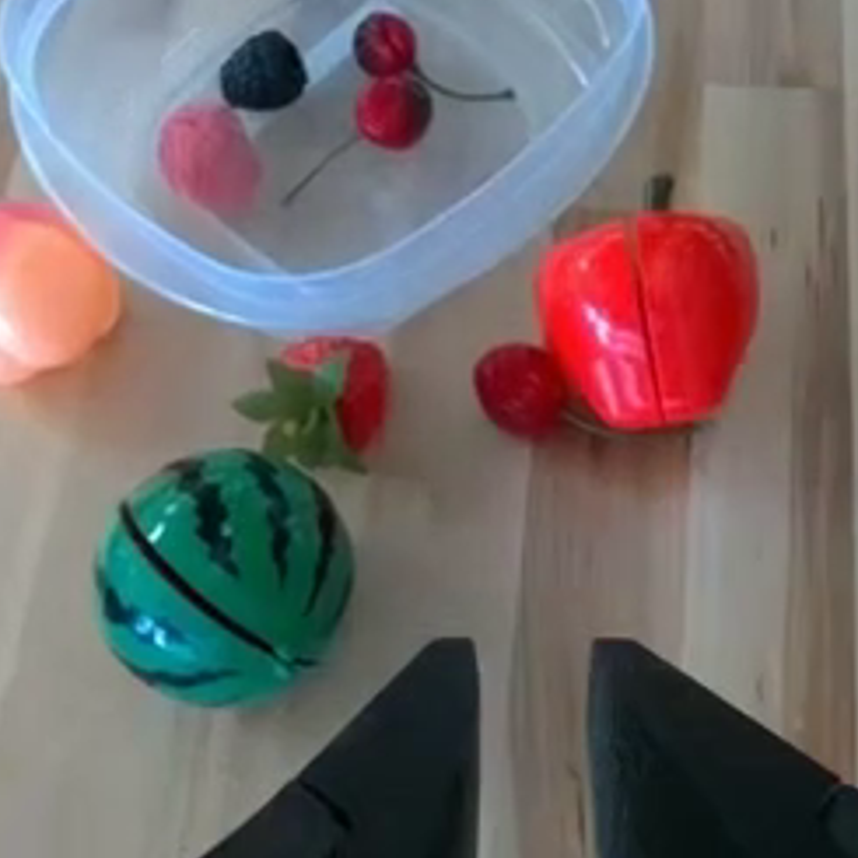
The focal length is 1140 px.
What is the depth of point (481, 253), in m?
0.34
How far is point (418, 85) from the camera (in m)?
0.35
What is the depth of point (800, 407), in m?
0.32
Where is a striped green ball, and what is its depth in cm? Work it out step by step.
Location: (225, 572)
Edge pixels: (96, 577), (351, 577)
Size in the image = 351 - 96 = 255 px
True size ≈ 5.9 cm
Depth = focal length * true size / size in the image = 1140 * 5.9 / 255 = 26.4 cm
